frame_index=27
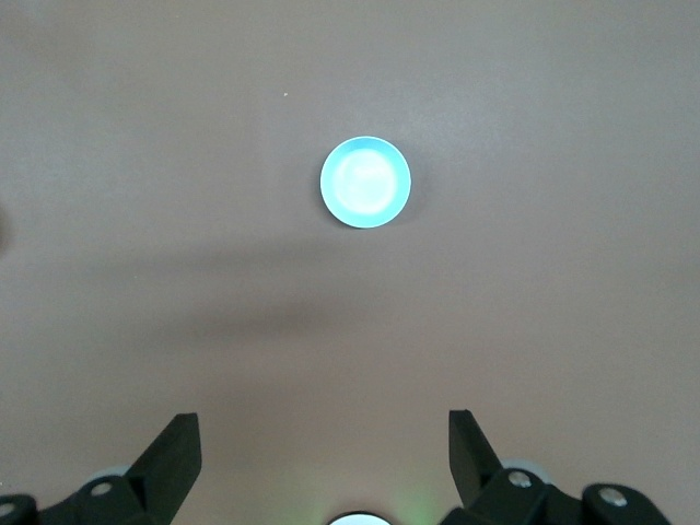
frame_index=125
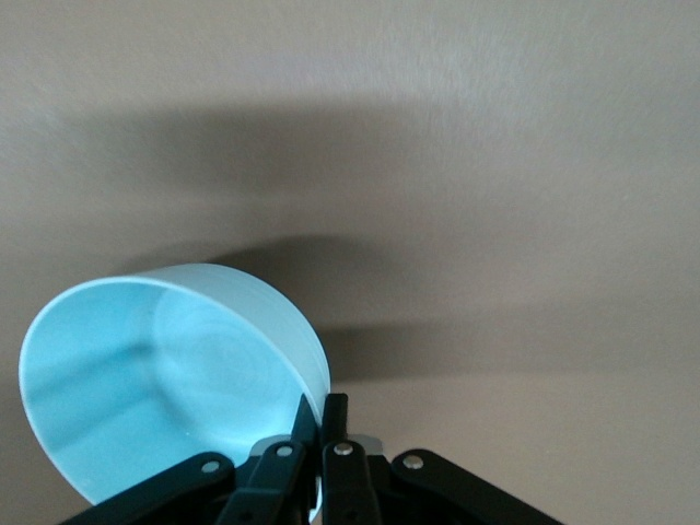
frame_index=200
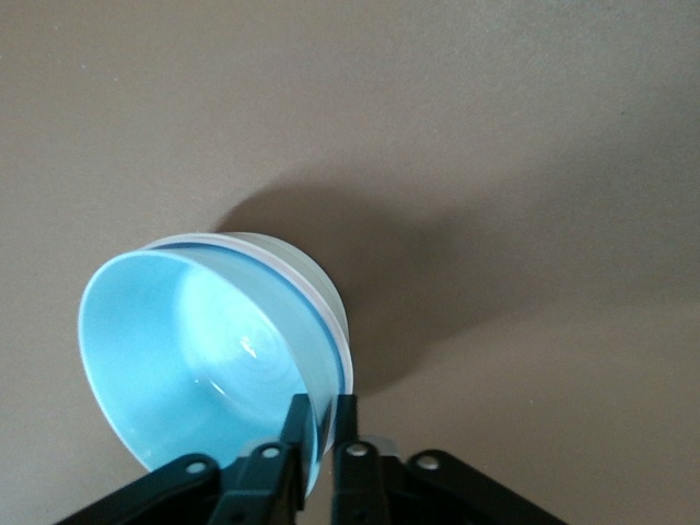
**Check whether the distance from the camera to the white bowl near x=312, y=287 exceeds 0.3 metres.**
No.

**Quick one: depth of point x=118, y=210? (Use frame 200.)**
Around 0.216 metres.

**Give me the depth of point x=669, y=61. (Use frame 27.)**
0.559 metres.

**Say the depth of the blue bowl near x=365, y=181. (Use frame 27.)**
0.593 metres.

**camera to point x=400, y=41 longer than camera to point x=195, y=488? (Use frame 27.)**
No.

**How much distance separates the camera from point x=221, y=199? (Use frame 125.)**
0.179 metres.

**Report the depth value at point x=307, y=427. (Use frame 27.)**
I'd estimate 0.678 metres.

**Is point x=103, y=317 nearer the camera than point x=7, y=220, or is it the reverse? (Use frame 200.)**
The nearer one is point x=103, y=317.

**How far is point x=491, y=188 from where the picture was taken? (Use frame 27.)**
Its depth is about 0.597 metres.

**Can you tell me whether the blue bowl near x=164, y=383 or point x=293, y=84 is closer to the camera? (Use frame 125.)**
The closer one is point x=293, y=84.

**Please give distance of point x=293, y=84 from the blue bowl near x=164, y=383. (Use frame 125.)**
Looks like 0.150 metres.

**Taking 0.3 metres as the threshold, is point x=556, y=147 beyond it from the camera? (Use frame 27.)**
Yes.

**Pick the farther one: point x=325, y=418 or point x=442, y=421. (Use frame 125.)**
That's point x=442, y=421.

